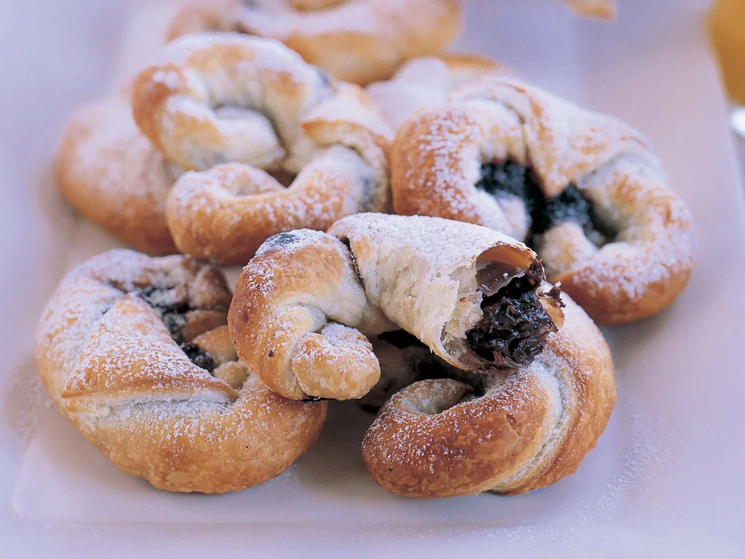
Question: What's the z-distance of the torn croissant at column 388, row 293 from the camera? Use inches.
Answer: 12.8

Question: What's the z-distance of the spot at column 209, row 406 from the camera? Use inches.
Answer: 12.7

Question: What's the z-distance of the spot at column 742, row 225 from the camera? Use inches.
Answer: 15.3

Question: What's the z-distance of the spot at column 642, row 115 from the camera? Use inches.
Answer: 17.3

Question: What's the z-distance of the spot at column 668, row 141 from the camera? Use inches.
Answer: 16.7

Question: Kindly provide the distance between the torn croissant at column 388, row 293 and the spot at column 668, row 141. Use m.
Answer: 0.150

